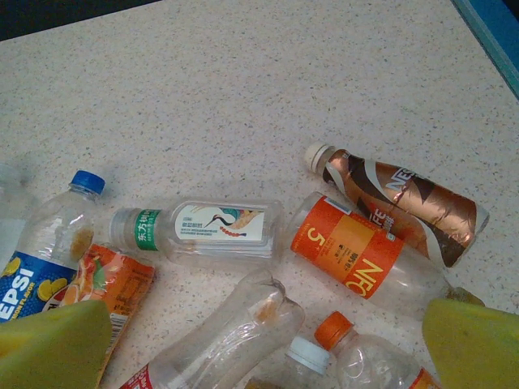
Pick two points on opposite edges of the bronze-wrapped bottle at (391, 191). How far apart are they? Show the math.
Actual size ≈ 15.7 cm
Opposite edges: (317, 143), (472, 243)
Size in the image = sqrt((472 - 317)^2 + (243 - 143)^2) = 184 px
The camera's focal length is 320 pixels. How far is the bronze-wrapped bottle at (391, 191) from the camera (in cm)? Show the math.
Depth = focal length * actual size / size in the image = 320 * 15.7 / 184 = 27.3 cm
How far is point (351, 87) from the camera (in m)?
0.380
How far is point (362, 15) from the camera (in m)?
0.424
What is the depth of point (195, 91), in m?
0.409
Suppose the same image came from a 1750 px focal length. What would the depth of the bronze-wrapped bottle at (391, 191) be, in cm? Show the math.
Depth = focal length * actual size / size in the image = 1750 * 15.7 / 184 = 149.3 cm
